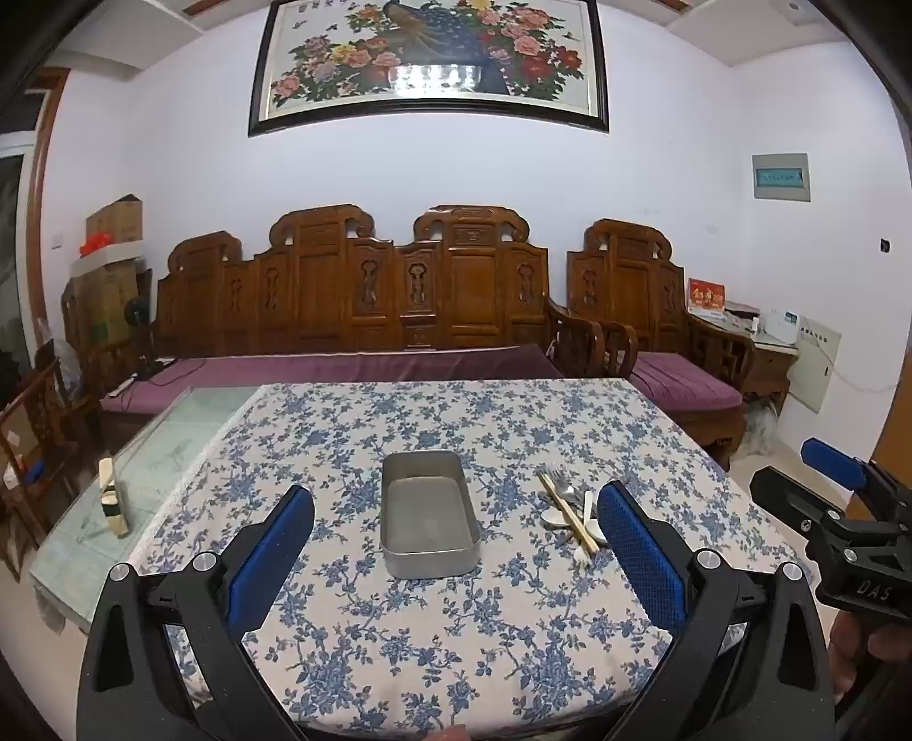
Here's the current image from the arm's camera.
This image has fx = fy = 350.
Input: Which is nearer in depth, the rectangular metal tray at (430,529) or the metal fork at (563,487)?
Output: rectangular metal tray
